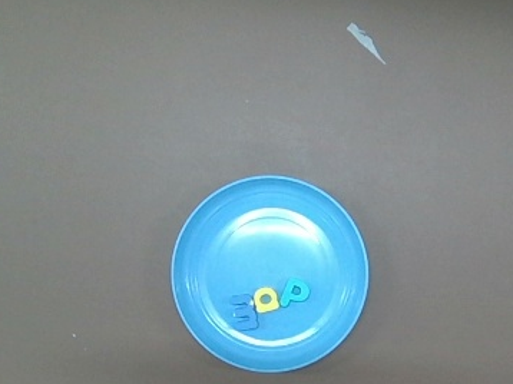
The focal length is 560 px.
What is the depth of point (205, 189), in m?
0.574
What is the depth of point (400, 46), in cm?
56.7
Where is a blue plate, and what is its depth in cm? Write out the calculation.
Location: (270, 257)
Endpoints: (172, 274), (367, 274)
Span in the image = 367 - 172 = 195 px
Physical span ≈ 19.6 cm
Depth = focal length · physical span / span in the image = 560 · 19.6 / 195 = 56.3 cm
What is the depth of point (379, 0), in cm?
56.4
